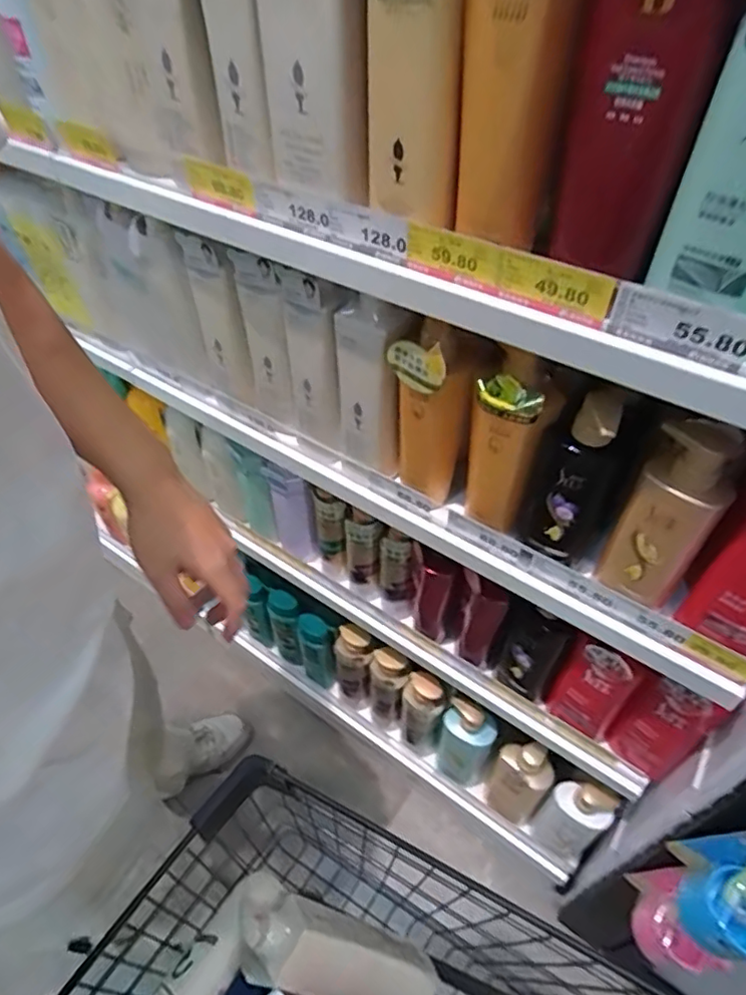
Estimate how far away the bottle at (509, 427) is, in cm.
59.5
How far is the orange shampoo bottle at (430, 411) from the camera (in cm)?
62.4
